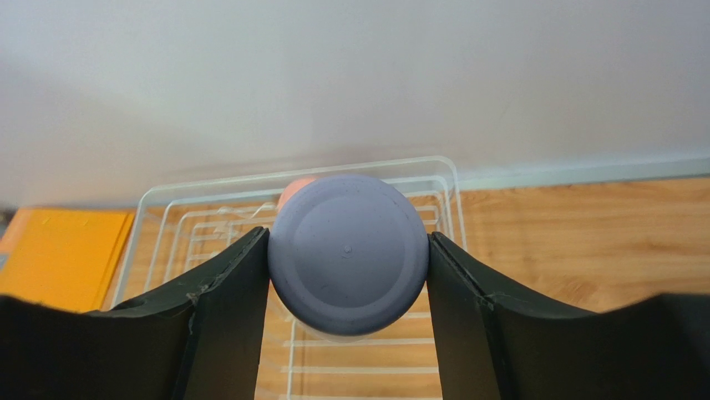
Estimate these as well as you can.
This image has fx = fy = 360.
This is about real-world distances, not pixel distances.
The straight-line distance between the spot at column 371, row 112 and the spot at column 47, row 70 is 34 centimeters.
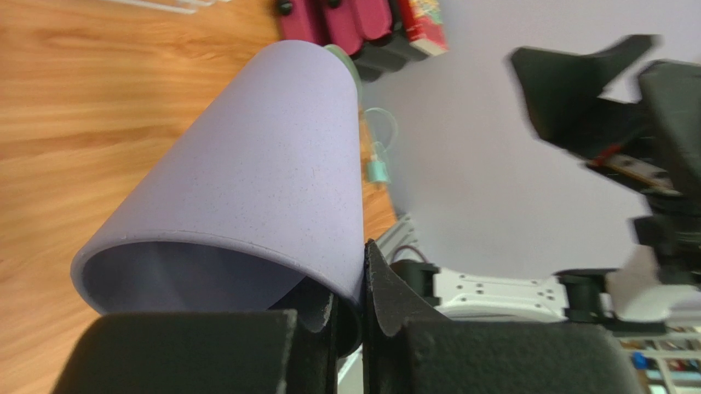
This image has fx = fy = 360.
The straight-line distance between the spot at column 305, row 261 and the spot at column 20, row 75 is 35 centimeters.
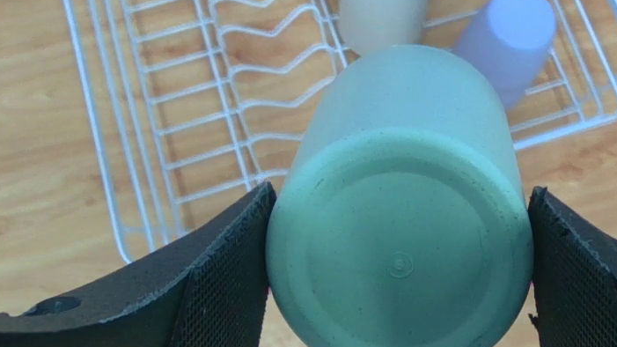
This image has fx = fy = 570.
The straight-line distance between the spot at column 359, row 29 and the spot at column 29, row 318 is 42 centimeters.
